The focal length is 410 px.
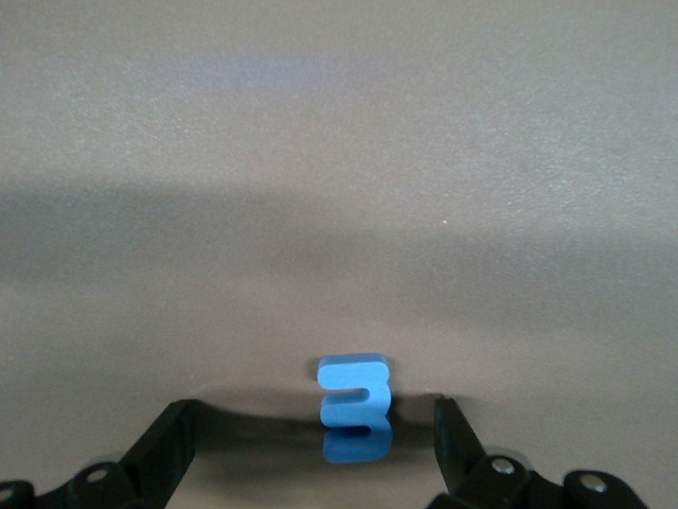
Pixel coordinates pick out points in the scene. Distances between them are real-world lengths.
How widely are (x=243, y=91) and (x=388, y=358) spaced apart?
10.3cm

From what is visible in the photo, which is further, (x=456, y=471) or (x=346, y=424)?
(x=346, y=424)

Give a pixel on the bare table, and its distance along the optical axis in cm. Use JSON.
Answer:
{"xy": [339, 159], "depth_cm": 13.6}

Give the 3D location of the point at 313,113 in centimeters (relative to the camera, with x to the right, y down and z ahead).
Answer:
(-0.9, -4.6, 13.4)

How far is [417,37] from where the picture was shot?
5.15 inches

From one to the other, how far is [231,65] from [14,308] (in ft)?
0.37

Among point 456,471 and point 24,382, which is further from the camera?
point 24,382

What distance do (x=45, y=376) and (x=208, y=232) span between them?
80mm

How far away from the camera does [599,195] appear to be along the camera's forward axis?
0.14 m

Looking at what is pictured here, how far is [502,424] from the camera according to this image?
15.0 cm

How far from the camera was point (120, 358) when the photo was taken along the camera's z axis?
0.474 ft

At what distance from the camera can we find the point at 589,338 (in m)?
0.15

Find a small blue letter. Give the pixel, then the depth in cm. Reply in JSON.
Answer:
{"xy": [357, 396], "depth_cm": 14.3}

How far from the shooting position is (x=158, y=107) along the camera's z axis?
133 mm

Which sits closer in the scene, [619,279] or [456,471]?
[456,471]

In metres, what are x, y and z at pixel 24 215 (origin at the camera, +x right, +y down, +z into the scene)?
(-0.107, -0.014, 0.137)

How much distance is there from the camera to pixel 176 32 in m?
0.13

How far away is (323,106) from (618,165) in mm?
101

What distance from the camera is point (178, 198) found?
13.7 cm
